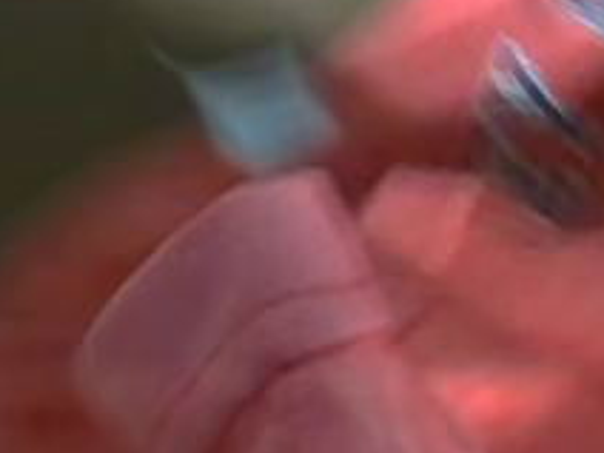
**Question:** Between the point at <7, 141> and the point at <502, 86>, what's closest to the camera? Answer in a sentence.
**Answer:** Of the point at <7, 141> and the point at <502, 86>, the shallower in depth is the point at <7, 141>.

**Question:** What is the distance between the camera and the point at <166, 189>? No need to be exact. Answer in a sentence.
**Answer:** The distance between the lens and the point at <166, 189> is 28 cm.

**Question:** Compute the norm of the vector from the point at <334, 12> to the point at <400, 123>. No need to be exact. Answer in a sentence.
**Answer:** As the crow flies, the point at <334, 12> to the point at <400, 123> is 4 cm.

